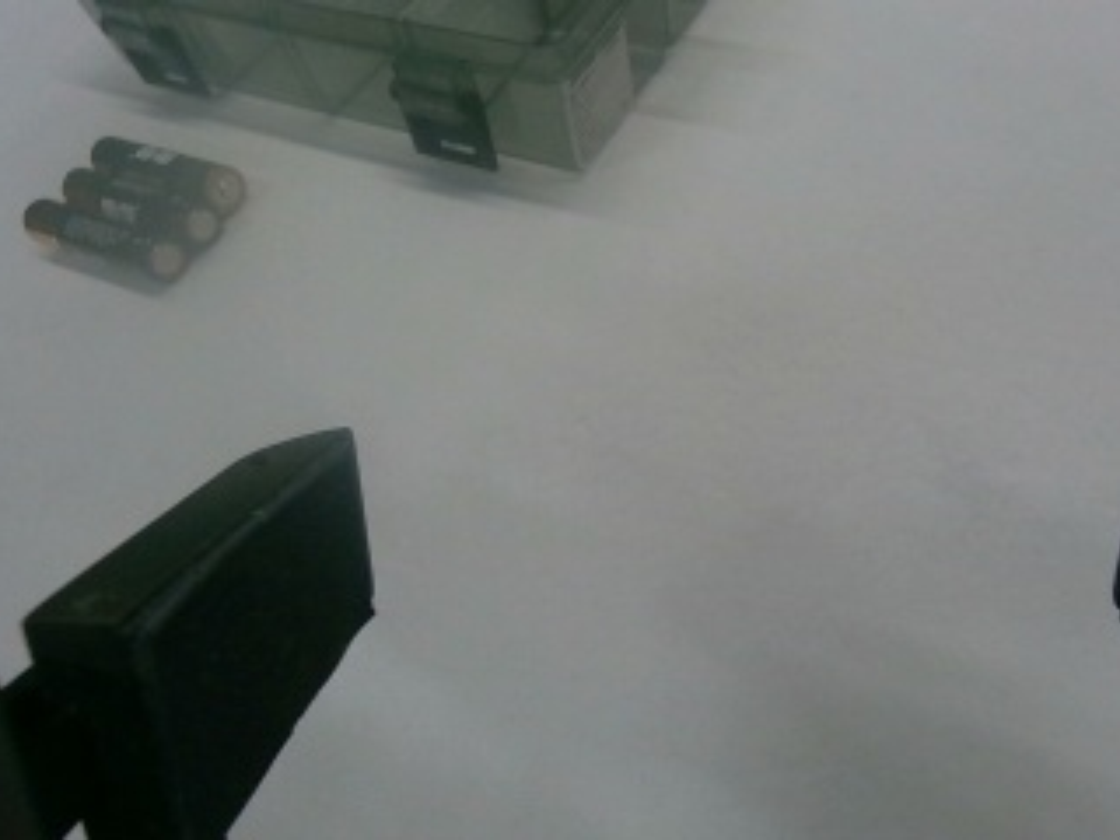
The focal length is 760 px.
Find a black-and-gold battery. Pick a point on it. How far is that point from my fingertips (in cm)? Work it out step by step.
Where the fingertips would meet: pixel (727, 463), depth ≈ 11.2 cm
Black-and-gold battery: pixel (124, 201), depth ≈ 22.0 cm
Forward = object depth − fingertip depth = 22.0 − 11.2 = 10.8 cm
Right of the fingertips ≈ -16.7 cm
Down from the fingertips ≈ -7.0 cm
Total distance = √(forward² + right² + down²) = √(10.8² + (-16.7)² + (-7.0)²) = 21.1 cm
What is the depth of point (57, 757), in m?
0.056
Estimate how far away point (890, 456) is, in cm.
17.0
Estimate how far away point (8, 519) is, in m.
0.181
